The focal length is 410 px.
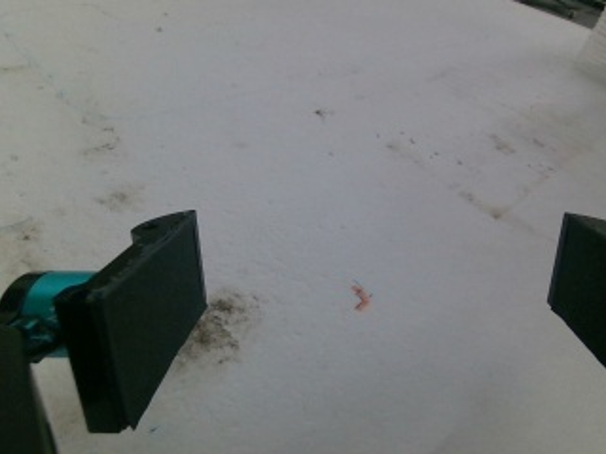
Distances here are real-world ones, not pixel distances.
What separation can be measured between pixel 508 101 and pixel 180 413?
0.305 metres

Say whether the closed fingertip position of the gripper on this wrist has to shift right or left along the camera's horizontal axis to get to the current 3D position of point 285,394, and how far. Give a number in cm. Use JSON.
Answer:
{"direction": "left", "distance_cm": 2.5}

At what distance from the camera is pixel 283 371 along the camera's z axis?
130mm

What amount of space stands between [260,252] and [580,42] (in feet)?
1.679

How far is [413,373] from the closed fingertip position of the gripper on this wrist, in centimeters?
4.9

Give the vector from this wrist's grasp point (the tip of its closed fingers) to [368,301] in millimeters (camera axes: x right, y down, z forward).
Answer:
(5, 21, 40)

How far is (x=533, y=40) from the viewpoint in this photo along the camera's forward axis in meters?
0.436

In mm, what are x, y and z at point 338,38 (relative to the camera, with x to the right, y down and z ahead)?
(31, -163, 354)

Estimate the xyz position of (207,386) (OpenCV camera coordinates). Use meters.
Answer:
(-0.028, 0.047, 0.124)

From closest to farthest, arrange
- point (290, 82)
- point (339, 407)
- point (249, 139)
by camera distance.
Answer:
point (339, 407), point (249, 139), point (290, 82)

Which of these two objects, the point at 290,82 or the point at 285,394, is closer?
the point at 285,394

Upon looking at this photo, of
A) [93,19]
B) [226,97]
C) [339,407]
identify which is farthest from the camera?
[93,19]

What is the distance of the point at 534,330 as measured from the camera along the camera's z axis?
0.493ft

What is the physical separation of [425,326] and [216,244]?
0.086m

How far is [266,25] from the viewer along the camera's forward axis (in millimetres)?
354

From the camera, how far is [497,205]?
0.672 ft

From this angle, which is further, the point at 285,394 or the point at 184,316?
the point at 285,394

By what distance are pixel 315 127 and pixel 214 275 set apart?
0.121 m

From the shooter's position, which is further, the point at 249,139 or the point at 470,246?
the point at 249,139

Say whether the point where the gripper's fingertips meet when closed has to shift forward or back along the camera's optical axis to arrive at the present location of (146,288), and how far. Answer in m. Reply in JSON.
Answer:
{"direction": "back", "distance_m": 0.039}

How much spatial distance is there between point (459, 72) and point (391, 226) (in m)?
0.216

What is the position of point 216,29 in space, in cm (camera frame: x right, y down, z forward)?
(-6.8, -15.8, 33.4)

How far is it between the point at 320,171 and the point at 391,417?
12.4 centimetres

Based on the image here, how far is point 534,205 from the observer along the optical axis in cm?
20.9

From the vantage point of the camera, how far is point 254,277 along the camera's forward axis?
156mm

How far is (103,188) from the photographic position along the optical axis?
18.3 centimetres

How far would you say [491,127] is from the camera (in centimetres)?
26.7
